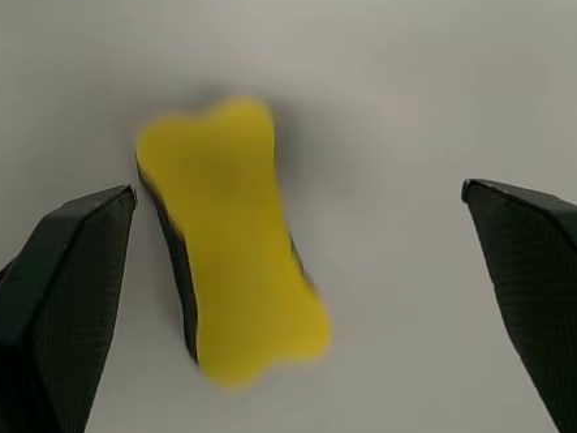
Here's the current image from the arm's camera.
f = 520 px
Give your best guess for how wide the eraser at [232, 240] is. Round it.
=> 0.03 m
